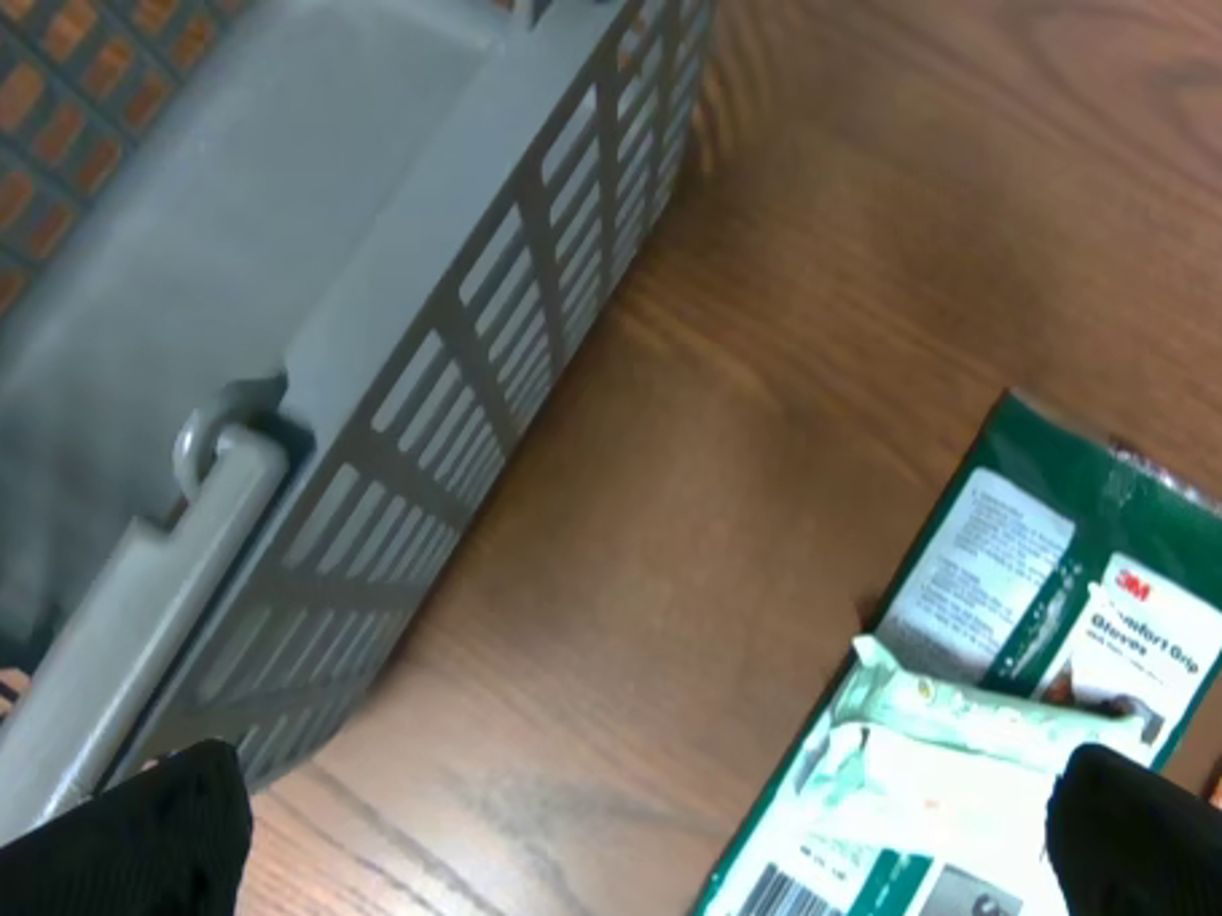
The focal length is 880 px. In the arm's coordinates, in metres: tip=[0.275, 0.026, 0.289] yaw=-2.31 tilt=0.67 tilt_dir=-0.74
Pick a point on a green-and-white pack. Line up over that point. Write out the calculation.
Green-and-white pack: pixel (1083, 578)
Spot straight below the gripper: (635, 707)
Gap right in the picture ≈ 0.196 m
Gap up in the picture ≈ 0.057 m
Picture right, in the arm's axes = (cos(yaw), sin(yaw)) = (cos(-2.31), sin(-2.31)) = (-0.674, -0.739)
Picture up, in the arm's axes = (-sin(yaw), cos(yaw)) = (0.739, -0.674)
Move = gap right · picture right + gap up · picture up = 0.196 · (-0.674, -0.739) + 0.057 · (0.739, -0.674) = (-0.090, -0.183) m
Goal = tip + move = (0.275, 0.026) + (-0.090, -0.183) = (0.185, -0.157) m
Distance to move = √((-0.090)² + (-0.183)²) = 0.204 m
Lined up already (within 0.02 m)? 0.204 ≥ 0.02, so no
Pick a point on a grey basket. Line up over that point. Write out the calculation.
Grey basket: pixel (178, 339)
Spot straight below the gripper: (635, 707)
Gap right in the picture ≈ -0.215 m
Gap up in the picture ≈ 0.163 m
Picture right, in the arm's axes = (cos(yaw), sin(yaw)) = (cos(-2.31), sin(-2.31)) = (-0.674, -0.739)
Picture up, in the arm's axes = (-sin(yaw), cos(yaw)) = (0.739, -0.674)
Move = gap right · picture right + gap up · picture up = -0.215 · (-0.674, -0.739) + 0.163 · (0.739, -0.674) = (0.265, 0.049) m
Goal = tip + move = (0.275, 0.026) + (0.265, 0.049) = (0.540, 0.075) m
Distance to move = √(0.265² + 0.049²) = 0.269 m
Lined up already (within 0.02 m)? 0.269 ≥ 0.02, so no
